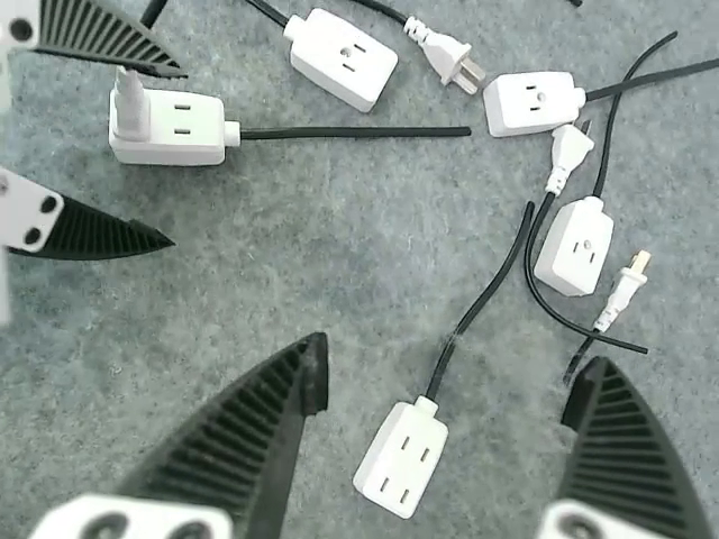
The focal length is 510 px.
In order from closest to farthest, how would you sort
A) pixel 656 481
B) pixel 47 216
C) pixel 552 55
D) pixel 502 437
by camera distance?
pixel 656 481 < pixel 47 216 < pixel 502 437 < pixel 552 55

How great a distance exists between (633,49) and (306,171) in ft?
0.763

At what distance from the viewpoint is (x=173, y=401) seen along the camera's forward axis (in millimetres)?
244

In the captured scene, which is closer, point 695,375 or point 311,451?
point 311,451

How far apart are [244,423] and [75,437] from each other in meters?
0.182

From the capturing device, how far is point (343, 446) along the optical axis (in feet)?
0.865

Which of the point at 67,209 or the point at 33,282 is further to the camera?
the point at 33,282

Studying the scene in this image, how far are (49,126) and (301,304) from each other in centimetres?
14.5

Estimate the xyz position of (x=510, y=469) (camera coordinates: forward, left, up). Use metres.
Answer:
(0.287, -0.079, -0.113)

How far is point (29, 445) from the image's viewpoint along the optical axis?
0.747 ft

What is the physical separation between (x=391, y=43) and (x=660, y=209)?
200mm

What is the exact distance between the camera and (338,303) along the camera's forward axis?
0.268 m

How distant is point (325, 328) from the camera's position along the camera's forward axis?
0.265 meters

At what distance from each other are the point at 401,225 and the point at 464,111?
7.9 centimetres

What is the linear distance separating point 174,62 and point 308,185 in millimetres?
97

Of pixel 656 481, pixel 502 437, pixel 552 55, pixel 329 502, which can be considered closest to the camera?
pixel 656 481

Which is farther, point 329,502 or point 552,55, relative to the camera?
point 552,55

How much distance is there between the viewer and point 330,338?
265 millimetres

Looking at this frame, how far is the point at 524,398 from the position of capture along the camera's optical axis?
0.292 metres

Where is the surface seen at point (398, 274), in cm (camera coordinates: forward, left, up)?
(27.7, -1.5, -0.3)

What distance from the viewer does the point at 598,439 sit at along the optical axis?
96 mm

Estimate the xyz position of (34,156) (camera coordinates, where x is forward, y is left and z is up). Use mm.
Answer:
(235, 156, 53)

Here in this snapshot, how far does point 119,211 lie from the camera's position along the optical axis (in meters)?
0.243
